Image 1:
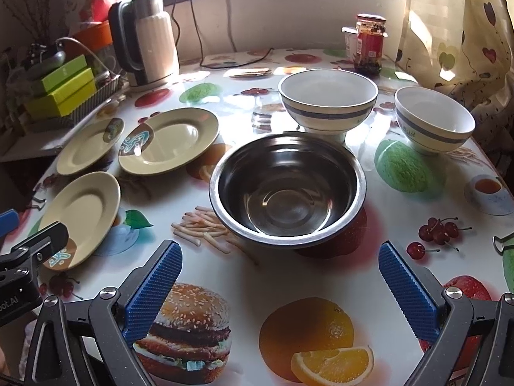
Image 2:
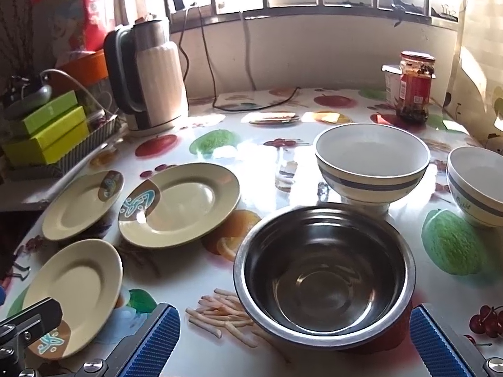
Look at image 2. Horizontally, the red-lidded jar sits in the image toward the right.
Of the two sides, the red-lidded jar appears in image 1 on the right.
